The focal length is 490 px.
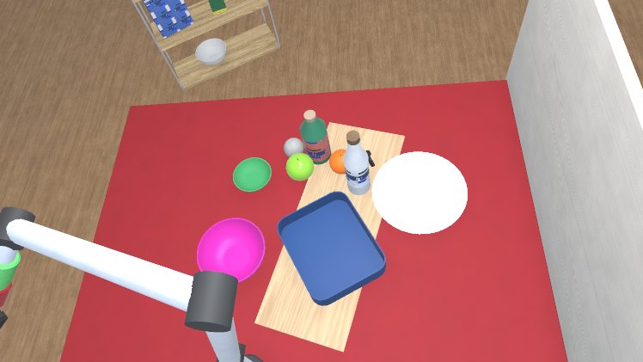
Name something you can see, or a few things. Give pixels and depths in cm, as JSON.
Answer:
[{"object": "tray", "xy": [331, 248], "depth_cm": 121.3}, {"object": "bowl", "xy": [232, 248], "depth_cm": 124.4}, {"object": "ball", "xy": [293, 146], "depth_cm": 131.6}, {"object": "bottle", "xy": [315, 138], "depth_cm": 123.0}]

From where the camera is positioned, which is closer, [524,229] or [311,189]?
[524,229]

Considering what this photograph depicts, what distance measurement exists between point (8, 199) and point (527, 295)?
238.5 centimetres

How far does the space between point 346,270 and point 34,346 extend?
1553 mm

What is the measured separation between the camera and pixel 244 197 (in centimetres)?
132.0

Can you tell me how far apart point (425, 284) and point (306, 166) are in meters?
0.417

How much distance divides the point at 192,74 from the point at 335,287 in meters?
1.814

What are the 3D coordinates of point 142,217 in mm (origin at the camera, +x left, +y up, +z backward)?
(498, -100, -1330)

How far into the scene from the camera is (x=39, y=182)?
7.843 feet

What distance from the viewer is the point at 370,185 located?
4.199 feet

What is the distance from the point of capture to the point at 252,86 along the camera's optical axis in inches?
99.33

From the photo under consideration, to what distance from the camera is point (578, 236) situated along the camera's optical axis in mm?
948

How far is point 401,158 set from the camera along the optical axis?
4.267 feet

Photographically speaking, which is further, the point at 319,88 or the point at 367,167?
the point at 319,88

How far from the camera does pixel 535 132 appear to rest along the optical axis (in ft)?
3.831

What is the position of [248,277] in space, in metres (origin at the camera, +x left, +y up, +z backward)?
(0.174, -0.228, -1.144)

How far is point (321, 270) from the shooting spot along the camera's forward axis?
118.7 centimetres

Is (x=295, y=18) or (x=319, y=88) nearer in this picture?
(x=319, y=88)
